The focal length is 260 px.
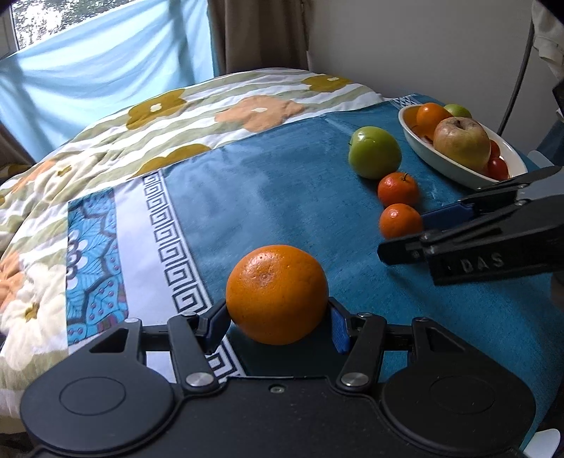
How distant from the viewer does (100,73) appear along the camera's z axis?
93.4cm

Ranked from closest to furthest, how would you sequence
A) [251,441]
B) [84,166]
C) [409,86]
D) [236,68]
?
[251,441], [84,166], [409,86], [236,68]

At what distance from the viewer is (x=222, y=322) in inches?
4.96

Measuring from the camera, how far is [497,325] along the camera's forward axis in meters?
0.15

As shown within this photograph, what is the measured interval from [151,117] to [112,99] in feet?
1.79

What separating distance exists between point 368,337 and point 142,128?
1016 millimetres

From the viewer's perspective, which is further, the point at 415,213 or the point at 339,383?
the point at 415,213

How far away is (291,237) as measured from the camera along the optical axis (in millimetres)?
216

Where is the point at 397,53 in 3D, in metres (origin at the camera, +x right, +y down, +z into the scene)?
(0.510, -0.811, 0.815)

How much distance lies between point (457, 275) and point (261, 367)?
0.405 feet

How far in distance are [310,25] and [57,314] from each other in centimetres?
164.1

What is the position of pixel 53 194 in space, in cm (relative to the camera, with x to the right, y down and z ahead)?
(-73.1, -16.3, 61.5)

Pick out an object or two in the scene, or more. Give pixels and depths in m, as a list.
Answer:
- flowered quilt (176, 116): 0.833 m
- big orange (277, 294): 0.127 m
- blue blanket (282, 183): 0.259 m

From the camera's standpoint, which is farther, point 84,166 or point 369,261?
point 84,166

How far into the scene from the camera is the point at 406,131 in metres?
0.27

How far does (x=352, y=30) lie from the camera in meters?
0.91

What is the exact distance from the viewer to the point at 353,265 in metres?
0.19

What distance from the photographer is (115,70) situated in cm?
97.5
